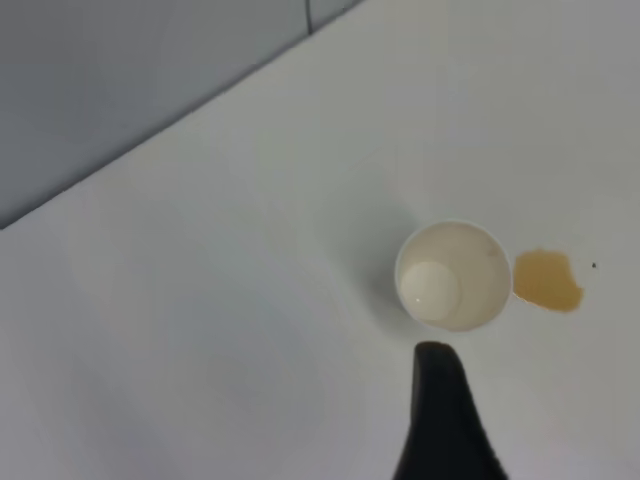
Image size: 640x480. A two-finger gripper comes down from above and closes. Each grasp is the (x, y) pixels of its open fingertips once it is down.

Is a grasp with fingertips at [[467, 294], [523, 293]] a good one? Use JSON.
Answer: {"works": true}

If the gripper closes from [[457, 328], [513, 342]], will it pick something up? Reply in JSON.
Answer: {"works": false, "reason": "slips"}

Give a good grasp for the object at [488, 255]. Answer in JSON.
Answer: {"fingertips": [[455, 258], [527, 268]]}

